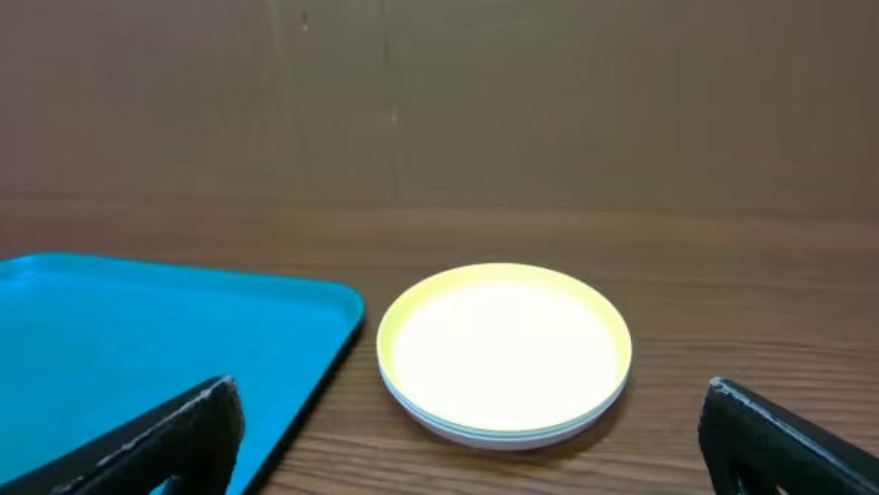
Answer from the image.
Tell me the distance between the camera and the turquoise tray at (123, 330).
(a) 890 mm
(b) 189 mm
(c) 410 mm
(c) 410 mm
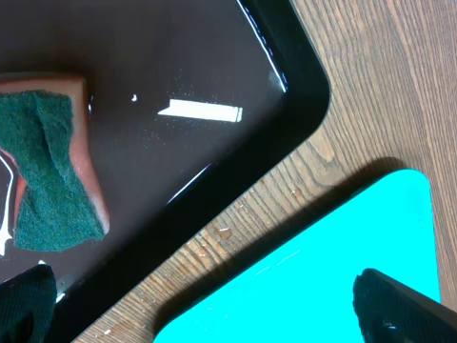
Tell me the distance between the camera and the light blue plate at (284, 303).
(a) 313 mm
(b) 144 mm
(a) 313 mm
